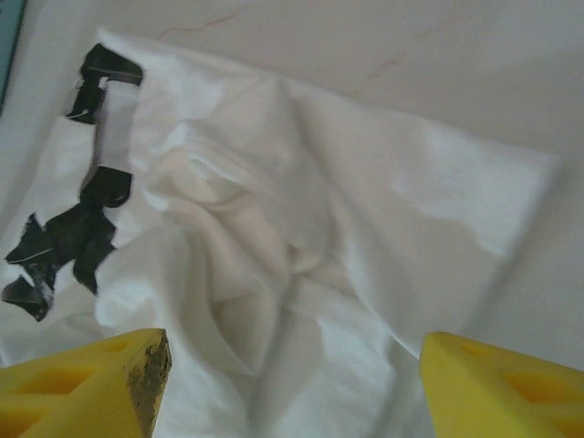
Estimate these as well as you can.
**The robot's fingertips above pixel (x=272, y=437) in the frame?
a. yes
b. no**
a. yes

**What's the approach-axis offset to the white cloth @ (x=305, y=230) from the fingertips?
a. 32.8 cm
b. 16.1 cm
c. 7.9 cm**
c. 7.9 cm

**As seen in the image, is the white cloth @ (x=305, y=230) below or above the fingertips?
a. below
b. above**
b. above

